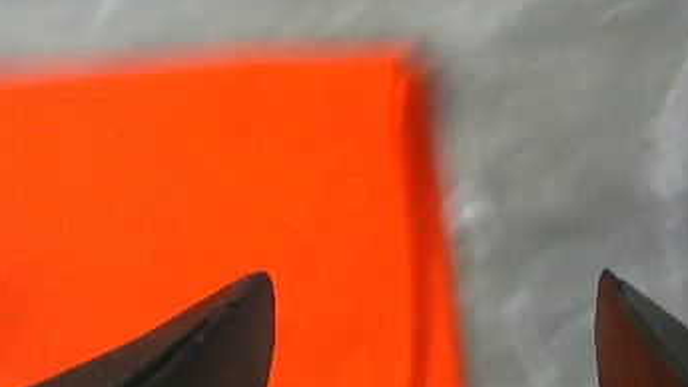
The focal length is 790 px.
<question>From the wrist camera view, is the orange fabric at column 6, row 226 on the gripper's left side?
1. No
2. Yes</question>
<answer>2. Yes</answer>
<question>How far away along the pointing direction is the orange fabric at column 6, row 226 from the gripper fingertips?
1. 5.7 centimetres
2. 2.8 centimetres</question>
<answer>1. 5.7 centimetres</answer>
